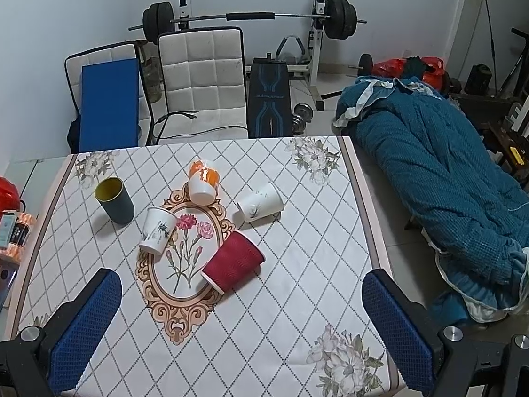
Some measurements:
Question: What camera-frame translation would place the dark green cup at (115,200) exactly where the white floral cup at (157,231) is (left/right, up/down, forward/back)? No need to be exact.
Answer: Right: 10 centimeters / down: 6 centimeters / back: 1 centimeter

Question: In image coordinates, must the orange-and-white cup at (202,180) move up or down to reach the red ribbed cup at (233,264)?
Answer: Down

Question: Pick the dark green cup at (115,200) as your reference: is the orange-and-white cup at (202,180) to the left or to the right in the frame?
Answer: Right

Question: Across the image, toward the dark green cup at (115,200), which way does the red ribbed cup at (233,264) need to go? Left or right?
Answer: Left

